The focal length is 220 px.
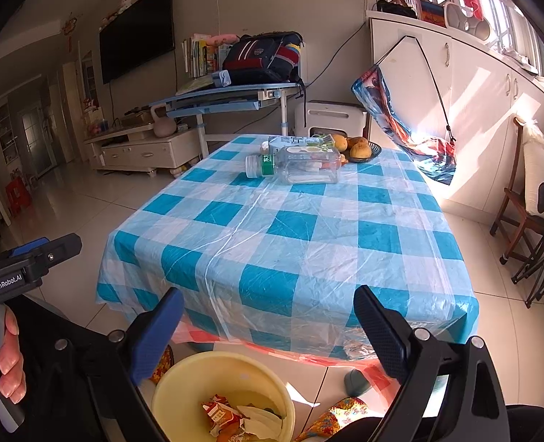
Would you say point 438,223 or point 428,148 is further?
point 428,148

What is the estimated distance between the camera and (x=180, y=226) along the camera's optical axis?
0.952ft

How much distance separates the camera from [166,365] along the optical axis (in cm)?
44.2

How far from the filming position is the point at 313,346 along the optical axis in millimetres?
244

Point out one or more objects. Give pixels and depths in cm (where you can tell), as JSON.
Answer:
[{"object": "clear plastic bottle", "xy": [298, 166]}, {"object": "carton", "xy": [298, 141], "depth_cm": 40.8}, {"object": "red-and-white wrapper", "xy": [220, 415], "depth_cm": 32.0}, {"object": "dark plate", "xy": [374, 154], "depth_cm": 44.7}, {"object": "pale yellow trash bin", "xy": [182, 377], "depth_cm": 28.6}]

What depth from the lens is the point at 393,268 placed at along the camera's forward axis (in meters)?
0.207

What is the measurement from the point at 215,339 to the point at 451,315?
1.329 ft

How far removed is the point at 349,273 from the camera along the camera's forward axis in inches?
8.17

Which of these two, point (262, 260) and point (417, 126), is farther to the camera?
point (417, 126)

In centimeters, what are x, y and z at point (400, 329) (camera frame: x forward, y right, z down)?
(6.9, 5.1, 4.2)

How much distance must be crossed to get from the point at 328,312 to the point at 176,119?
1663 millimetres

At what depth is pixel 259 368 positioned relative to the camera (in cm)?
28.1

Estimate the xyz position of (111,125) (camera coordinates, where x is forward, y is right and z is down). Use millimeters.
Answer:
(1976, -1916, -1174)

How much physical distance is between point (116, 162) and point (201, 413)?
6.954 ft

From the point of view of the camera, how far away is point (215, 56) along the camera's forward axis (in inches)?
43.47

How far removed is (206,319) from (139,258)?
0.418 ft

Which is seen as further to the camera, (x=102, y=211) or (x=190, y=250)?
(x=102, y=211)

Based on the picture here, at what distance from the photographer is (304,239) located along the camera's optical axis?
0.843ft
